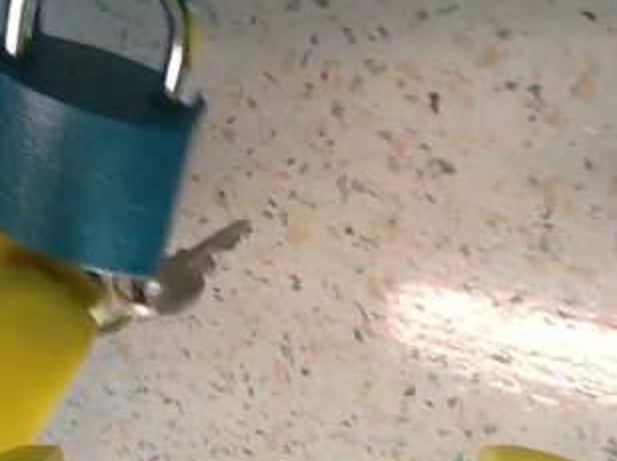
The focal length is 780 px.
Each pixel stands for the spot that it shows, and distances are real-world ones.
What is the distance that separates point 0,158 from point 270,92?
0.082 metres

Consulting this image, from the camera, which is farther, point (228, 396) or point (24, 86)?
point (228, 396)

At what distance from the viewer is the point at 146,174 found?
0.078 m

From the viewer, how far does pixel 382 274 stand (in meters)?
0.155

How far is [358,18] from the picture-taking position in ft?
0.458

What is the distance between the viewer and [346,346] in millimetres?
167

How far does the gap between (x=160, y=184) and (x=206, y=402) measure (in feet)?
0.428

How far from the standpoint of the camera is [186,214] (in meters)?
0.182

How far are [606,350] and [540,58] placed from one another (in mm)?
50

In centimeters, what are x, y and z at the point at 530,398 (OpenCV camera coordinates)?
(4.0, 3.0, 14.6)

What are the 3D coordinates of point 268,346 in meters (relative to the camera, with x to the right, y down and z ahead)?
(-0.009, 0.026, 0.180)

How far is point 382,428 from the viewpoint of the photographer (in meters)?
0.169

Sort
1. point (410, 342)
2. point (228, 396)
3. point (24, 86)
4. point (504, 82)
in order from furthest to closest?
1. point (228, 396)
2. point (410, 342)
3. point (504, 82)
4. point (24, 86)

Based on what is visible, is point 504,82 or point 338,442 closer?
point 504,82

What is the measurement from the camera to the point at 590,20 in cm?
11.8

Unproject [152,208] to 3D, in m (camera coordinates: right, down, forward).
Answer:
(-0.016, -0.002, 0.081)

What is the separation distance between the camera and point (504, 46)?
0.127 m

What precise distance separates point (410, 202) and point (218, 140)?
0.046m

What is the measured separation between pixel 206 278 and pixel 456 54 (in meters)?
0.083

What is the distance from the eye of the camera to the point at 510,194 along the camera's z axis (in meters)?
0.135

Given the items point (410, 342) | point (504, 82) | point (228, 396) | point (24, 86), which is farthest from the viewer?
point (228, 396)

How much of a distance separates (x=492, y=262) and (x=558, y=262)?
1.2cm

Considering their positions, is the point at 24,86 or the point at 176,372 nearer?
the point at 24,86
